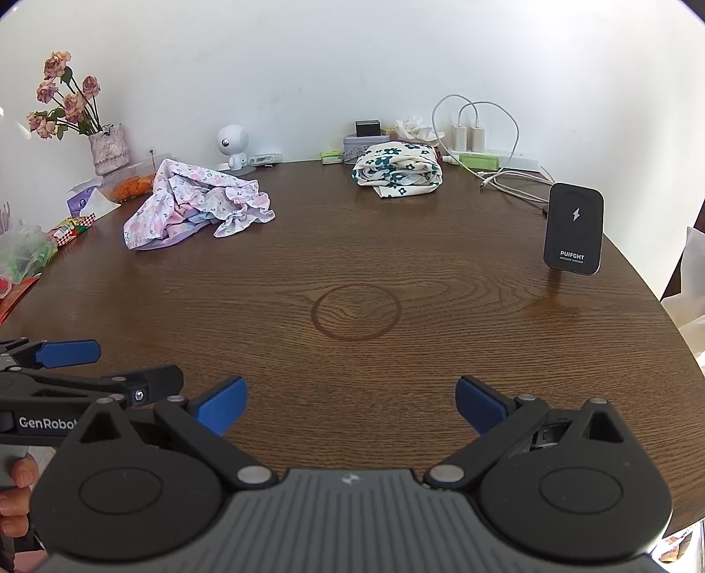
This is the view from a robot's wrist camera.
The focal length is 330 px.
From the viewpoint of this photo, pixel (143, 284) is 37 cm away.
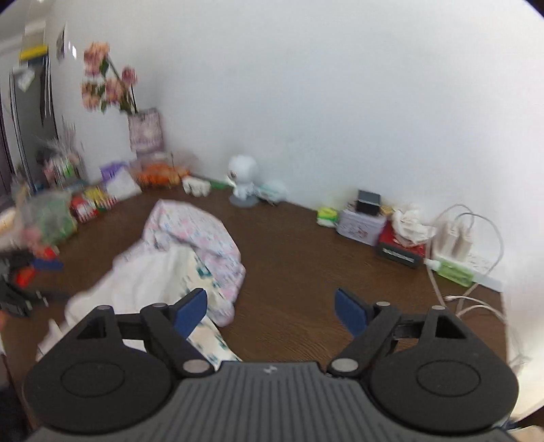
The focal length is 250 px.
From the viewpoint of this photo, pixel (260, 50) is 55 cm away.
